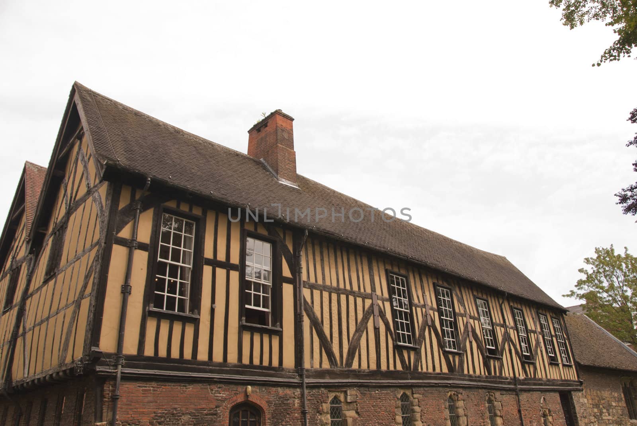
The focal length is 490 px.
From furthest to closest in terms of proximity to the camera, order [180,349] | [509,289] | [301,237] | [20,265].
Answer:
1. [509,289]
2. [20,265]
3. [301,237]
4. [180,349]

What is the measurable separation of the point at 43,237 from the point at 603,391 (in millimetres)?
20581

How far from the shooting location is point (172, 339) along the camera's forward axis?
7.90 meters

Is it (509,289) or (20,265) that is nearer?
(20,265)

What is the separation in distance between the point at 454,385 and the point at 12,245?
14.0m

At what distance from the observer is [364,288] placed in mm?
11734

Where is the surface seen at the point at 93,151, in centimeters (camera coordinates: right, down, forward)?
(-391, -107, 856)

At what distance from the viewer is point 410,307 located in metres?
12.7

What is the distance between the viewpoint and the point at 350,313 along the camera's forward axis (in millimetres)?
11141

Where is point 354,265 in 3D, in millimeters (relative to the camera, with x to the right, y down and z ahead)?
(862, 1258, 11789)

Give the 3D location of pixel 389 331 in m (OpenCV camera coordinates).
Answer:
(1.72, 2.86, 11.84)

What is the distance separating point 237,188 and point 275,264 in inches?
74.3

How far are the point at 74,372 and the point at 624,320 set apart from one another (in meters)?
25.9

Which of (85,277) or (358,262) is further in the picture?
(358,262)

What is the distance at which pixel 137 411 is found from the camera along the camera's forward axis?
23.4 feet

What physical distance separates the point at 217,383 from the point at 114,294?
224cm

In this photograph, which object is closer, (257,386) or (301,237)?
(257,386)

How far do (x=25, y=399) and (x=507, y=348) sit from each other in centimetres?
1326

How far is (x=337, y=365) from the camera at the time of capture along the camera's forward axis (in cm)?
1035

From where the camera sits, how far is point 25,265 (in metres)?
12.7

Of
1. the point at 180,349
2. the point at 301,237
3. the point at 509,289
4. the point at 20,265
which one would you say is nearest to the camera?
the point at 180,349

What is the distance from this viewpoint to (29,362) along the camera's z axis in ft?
31.8

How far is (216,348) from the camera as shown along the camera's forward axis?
8406 mm
